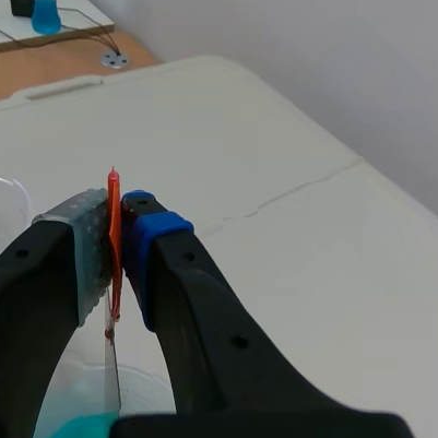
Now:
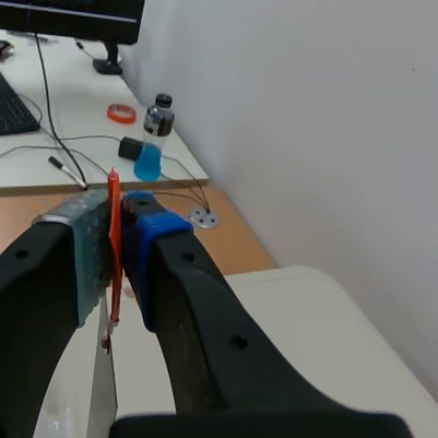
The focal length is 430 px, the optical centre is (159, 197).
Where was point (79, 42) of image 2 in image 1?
out of view
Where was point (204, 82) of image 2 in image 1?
out of view
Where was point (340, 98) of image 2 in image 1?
out of view
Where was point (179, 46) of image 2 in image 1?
out of view
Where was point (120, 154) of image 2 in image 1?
[14, 13]
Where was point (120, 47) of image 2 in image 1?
out of view
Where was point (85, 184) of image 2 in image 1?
out of view
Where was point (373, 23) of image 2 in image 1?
out of view
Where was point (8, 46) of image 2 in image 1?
out of view
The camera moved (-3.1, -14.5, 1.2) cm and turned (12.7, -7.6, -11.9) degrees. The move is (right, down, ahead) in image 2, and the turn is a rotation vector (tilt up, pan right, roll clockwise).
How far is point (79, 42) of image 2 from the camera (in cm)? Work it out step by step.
Match in image 1: out of view, so can't triangulate
Depth ≈ 172.7 cm
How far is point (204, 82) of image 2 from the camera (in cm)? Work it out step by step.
Match in image 1: out of view, so can't triangulate
Depth ≈ 116.1 cm
